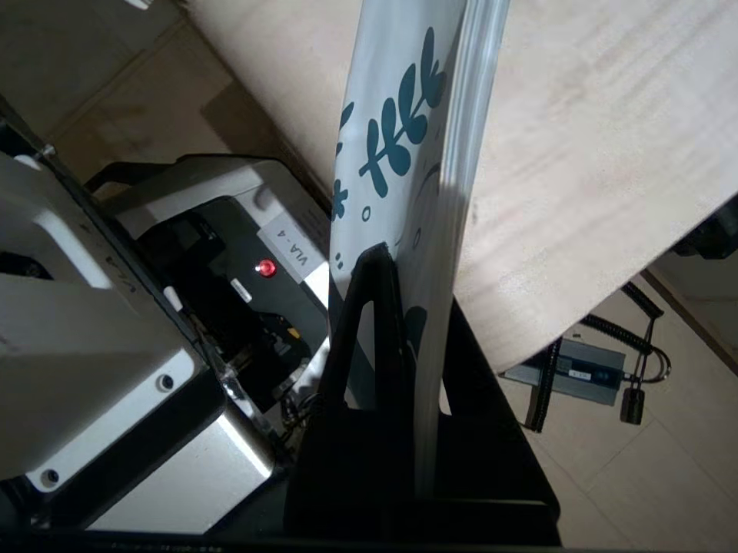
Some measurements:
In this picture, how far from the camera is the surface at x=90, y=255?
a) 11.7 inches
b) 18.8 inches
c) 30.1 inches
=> a)
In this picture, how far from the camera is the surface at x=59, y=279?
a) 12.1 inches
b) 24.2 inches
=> a)
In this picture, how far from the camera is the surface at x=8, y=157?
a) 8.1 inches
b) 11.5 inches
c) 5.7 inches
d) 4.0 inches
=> b)
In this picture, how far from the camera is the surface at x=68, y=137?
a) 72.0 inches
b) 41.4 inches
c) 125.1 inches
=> b)
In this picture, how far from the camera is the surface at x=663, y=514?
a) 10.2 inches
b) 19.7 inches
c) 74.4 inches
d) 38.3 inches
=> d)
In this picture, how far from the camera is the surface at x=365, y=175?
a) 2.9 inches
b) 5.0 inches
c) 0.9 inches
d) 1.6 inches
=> b)
